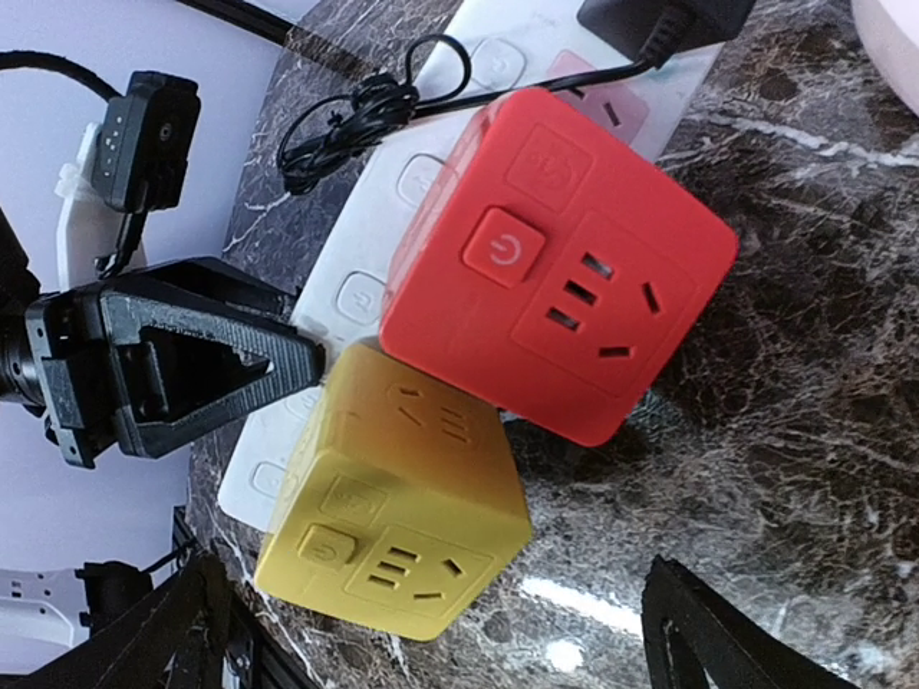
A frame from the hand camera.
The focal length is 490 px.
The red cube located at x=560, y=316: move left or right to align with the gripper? left
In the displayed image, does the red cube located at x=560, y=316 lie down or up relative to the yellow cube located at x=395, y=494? up
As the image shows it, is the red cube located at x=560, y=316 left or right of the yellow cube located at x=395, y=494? right
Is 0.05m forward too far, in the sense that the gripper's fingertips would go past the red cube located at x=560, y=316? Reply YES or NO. YES
